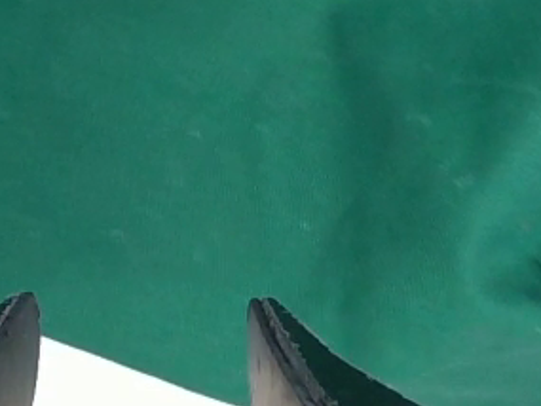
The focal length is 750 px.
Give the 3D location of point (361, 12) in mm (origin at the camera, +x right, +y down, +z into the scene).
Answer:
(27, -58, 234)

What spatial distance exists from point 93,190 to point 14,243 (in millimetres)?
32

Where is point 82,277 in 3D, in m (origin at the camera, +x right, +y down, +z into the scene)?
(-0.065, 0.026, 0.251)

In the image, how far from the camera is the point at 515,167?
230mm

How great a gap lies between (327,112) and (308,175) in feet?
0.072

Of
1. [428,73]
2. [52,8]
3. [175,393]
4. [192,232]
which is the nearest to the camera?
[52,8]

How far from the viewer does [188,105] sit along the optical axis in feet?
0.775

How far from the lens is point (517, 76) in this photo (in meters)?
0.225

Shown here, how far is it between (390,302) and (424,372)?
0.136 feet

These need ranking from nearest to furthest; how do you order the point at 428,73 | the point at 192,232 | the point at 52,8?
the point at 52,8 → the point at 428,73 → the point at 192,232

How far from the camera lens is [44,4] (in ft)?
0.685

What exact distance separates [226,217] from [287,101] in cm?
4.4

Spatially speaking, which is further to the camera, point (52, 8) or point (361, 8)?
point (361, 8)

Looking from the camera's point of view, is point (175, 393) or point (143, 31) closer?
point (143, 31)

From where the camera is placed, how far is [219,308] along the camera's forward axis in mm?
270

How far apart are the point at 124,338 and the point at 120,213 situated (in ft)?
0.173

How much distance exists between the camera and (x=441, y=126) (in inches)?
9.16

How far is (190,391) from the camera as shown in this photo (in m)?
0.307

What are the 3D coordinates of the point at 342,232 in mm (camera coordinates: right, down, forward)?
(24, 10, 260)

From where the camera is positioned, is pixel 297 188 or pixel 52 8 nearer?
pixel 52 8

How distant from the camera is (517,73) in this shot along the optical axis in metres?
0.225

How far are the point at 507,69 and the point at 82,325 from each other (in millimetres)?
162

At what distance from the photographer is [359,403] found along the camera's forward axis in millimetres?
92
